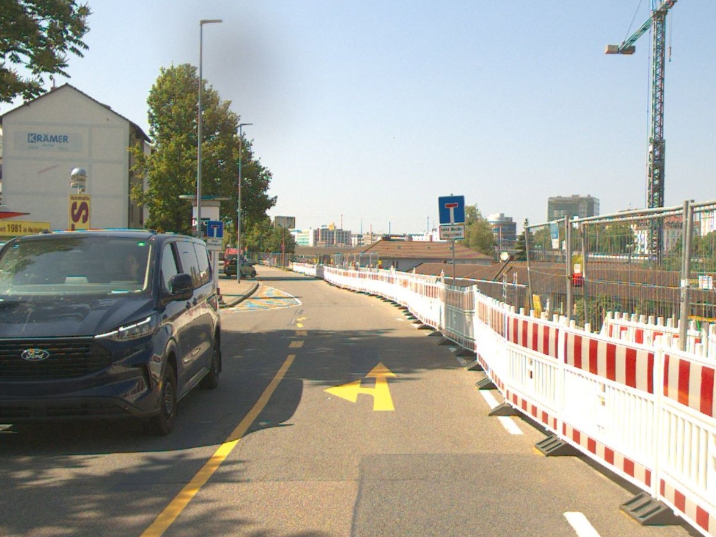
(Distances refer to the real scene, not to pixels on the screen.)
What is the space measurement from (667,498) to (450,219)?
16.6m

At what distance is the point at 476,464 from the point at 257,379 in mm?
6447

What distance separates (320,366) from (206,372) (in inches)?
144

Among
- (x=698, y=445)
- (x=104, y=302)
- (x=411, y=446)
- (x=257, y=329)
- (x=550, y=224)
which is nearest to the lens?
(x=698, y=445)

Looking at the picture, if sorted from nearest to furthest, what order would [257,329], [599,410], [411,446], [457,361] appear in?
[599,410] < [411,446] < [457,361] < [257,329]

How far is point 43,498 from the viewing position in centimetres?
687

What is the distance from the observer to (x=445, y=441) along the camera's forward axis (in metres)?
8.91

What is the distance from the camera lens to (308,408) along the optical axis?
11097 mm

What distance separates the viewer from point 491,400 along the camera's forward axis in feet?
37.1

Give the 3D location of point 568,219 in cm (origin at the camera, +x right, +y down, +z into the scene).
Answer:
(228, -51, 1057)

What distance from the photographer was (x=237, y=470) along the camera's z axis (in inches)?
305

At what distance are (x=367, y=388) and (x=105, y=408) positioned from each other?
446cm

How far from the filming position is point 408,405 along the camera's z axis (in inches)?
438

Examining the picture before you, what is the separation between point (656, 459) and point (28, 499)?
4277 millimetres

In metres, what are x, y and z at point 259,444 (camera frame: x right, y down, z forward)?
(-0.88, 1.51, 8.94)

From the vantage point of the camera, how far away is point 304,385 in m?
13.1

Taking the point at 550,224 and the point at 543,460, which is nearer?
the point at 543,460

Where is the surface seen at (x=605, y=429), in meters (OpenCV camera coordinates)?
(1.86, 1.15, 7.31)

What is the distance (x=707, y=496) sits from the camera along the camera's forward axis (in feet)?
17.6

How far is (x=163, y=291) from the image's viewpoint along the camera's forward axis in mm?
9815

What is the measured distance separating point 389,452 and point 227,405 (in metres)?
3.49

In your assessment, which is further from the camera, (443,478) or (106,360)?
(106,360)

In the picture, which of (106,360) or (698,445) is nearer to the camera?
(698,445)
